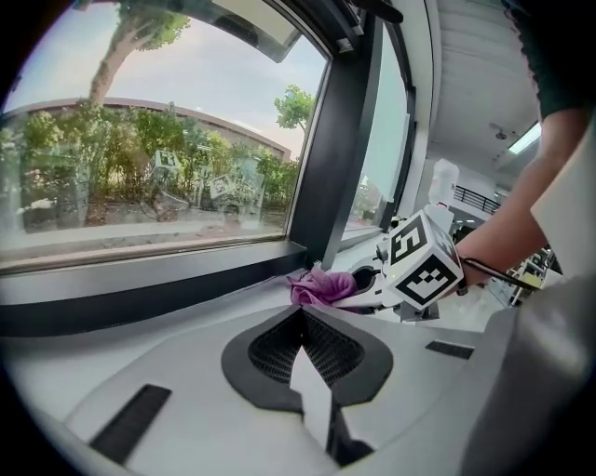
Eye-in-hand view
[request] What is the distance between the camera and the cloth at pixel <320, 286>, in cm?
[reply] 21.5 centimeters
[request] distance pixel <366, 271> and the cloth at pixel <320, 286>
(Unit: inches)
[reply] 3.1 inches
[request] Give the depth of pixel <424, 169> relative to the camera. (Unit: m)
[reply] 1.808 meters
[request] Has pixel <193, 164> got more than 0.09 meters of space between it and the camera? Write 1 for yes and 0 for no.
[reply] 1
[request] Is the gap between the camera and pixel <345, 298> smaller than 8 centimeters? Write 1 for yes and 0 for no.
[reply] 0
